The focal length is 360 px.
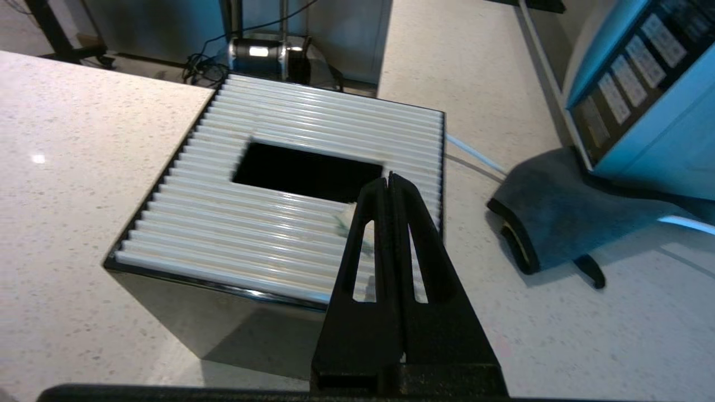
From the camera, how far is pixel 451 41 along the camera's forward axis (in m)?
0.551

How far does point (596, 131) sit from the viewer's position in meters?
0.363

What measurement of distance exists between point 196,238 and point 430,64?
0.450 metres

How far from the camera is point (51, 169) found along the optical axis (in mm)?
327

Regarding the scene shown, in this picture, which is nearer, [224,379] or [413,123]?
[413,123]

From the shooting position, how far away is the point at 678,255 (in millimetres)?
360

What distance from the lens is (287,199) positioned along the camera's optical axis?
0.535 ft

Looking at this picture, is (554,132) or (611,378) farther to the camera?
(554,132)

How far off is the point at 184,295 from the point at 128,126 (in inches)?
12.03

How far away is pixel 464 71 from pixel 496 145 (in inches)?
5.69

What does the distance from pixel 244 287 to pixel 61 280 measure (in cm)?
23.2

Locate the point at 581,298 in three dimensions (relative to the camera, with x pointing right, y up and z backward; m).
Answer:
(0.195, -0.084, -0.318)

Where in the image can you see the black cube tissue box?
(313, 184)

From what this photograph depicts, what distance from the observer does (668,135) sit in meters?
0.316

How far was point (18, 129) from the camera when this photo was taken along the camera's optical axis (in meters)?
0.350

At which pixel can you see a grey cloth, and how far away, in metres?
(553, 215), 0.326 metres

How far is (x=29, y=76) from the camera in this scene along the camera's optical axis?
0.398 meters

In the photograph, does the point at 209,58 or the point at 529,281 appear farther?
the point at 209,58

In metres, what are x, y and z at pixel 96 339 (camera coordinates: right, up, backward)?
(-0.189, -0.097, -0.255)
